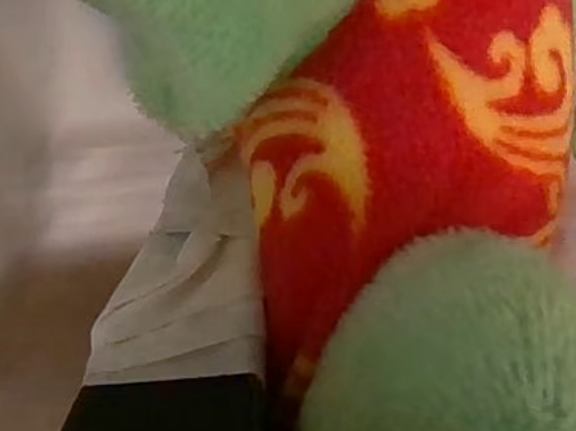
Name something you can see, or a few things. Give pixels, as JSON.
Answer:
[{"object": "frog", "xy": [445, 52]}]

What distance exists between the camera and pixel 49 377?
861mm

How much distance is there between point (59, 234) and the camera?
81.6 cm

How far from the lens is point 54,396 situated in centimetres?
85.5

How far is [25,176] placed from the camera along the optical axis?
783 millimetres

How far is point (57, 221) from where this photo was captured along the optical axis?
2.677 feet

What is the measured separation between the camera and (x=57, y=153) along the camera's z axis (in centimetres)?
82.3
